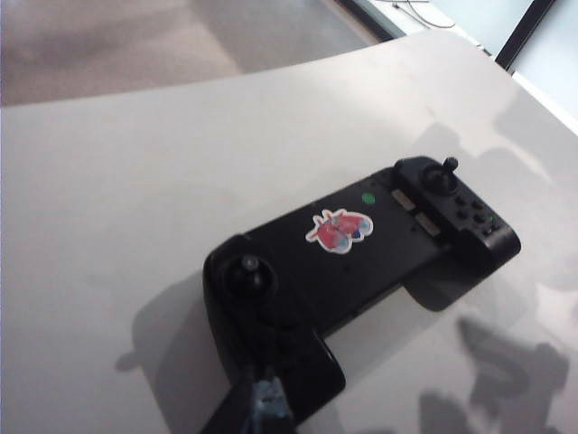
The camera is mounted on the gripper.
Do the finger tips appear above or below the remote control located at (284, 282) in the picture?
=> below
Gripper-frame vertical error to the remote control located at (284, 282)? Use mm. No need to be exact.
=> down: 68
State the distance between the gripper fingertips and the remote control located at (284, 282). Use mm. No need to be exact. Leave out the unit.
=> 141
